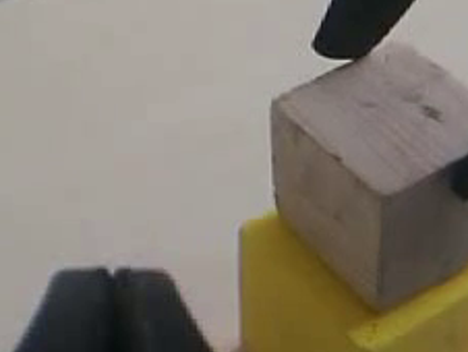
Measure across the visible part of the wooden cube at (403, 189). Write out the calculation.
True size ≈ 6.8 cm
Endpoints: (340, 69), (449, 277)
Apparent size = √((449 - 340)² + (277 - 69)²) = 235 px
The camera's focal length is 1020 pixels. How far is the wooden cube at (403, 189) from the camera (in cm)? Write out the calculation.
Depth = focal length × true size / apparent size = 1020 × 6.8 / 235 = 29.5 cm
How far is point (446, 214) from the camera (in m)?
0.284
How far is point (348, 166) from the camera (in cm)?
27.8
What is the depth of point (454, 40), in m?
0.635
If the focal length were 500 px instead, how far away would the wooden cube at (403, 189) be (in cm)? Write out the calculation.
Depth = focal length × true size / apparent size = 500 × 6.8 / 235 = 14.5 cm
